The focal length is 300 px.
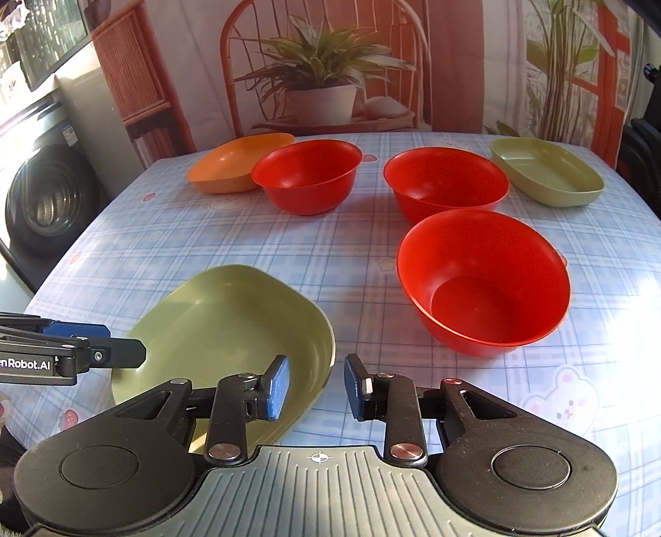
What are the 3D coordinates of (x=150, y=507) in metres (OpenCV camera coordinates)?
(-0.028, 0.037, 0.037)

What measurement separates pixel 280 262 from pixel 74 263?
35.4 cm

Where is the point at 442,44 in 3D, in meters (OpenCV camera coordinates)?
(0.238, -0.458, 0.408)

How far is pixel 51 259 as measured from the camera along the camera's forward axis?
3.330ft

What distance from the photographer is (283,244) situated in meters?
0.30

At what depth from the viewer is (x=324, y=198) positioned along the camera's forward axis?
0.948 feet

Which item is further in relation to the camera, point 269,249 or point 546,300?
point 269,249

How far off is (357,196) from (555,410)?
0.946 feet

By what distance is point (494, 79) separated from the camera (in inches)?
16.98

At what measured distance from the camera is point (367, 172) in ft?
1.23

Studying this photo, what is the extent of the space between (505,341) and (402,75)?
0.54 metres

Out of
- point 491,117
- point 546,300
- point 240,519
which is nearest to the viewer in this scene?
point 240,519

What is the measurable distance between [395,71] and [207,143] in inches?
18.13

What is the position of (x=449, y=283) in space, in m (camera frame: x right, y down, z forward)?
(0.106, -0.005, 0.230)

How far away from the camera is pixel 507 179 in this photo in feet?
0.77

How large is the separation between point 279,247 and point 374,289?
0.349 ft

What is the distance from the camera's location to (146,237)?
37.1 cm

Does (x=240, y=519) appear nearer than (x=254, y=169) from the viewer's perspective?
Yes

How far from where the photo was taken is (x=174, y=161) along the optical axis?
0.58 metres

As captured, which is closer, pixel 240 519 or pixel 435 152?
pixel 240 519

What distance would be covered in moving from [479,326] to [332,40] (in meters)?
0.56

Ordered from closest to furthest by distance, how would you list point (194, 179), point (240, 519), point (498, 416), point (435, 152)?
1. point (240, 519)
2. point (498, 416)
3. point (435, 152)
4. point (194, 179)

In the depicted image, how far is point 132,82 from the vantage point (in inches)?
20.87
